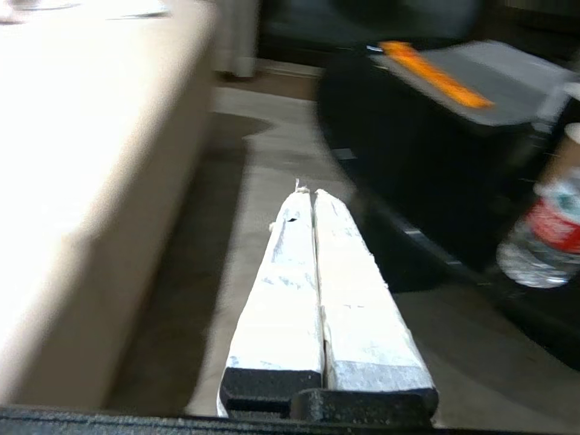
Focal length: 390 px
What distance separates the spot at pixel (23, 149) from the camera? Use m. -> 0.472 m
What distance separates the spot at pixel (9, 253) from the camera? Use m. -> 0.366 m
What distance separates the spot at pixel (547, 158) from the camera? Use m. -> 0.649 m
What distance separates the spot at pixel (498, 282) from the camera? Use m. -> 0.426 m
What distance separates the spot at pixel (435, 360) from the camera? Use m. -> 0.831 m
